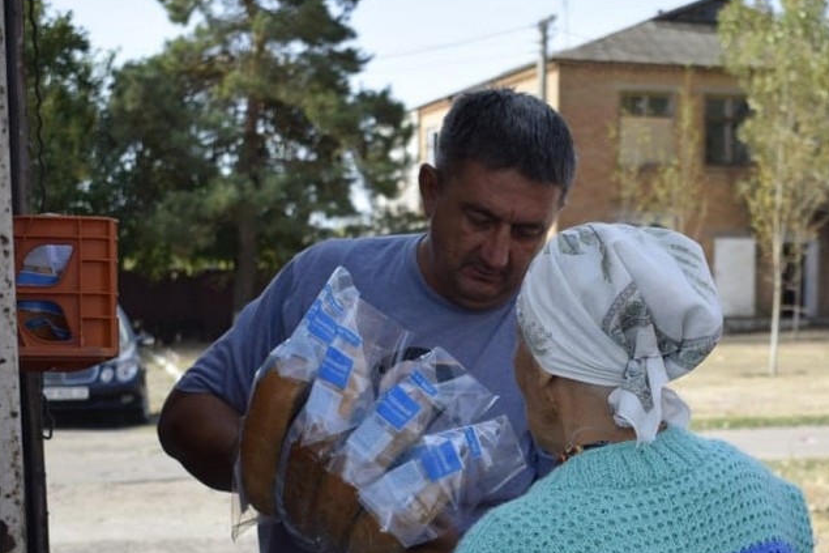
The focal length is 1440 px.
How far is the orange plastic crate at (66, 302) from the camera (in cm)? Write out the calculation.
Edges: (64, 214), (67, 371)
Physical span ≈ 27.0 cm
Span in pixels = √((67 - 64)² + (371 - 214)²) = 157 px
Depth = focal length × physical span / span in pixels = 1440 × 27.0 / 157 = 247.6 cm
